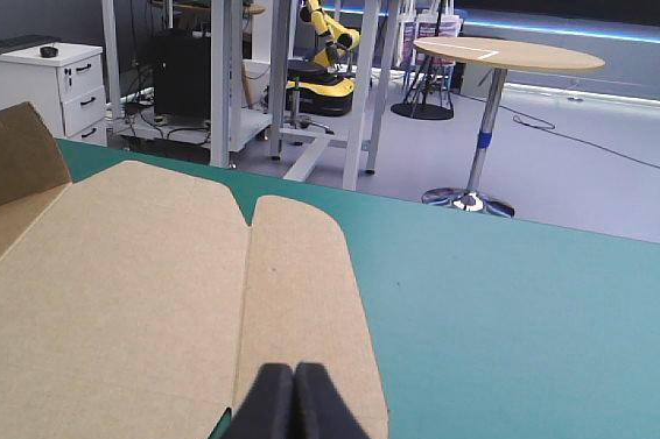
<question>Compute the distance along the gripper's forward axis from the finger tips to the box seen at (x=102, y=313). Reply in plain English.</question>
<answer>Looks like 27.4 centimetres.</answer>
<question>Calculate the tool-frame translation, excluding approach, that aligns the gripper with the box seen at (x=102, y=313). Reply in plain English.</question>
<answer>Move 13.6 centimetres to the left and 11.7 centimetres down.</answer>
